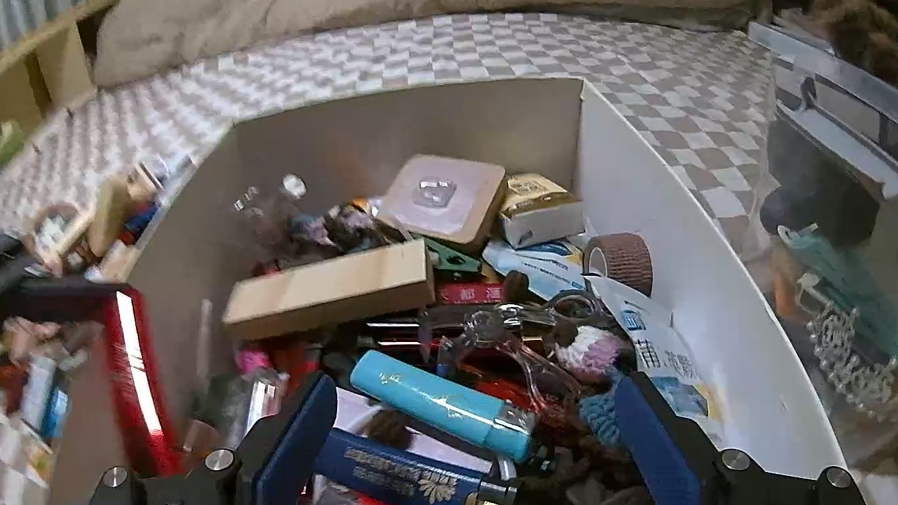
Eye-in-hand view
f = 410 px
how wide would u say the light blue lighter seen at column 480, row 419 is 1.8 cm
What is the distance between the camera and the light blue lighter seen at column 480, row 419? 13.8 cm
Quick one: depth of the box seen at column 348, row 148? 27.8 cm
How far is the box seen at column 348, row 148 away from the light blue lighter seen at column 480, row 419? 22.1 cm
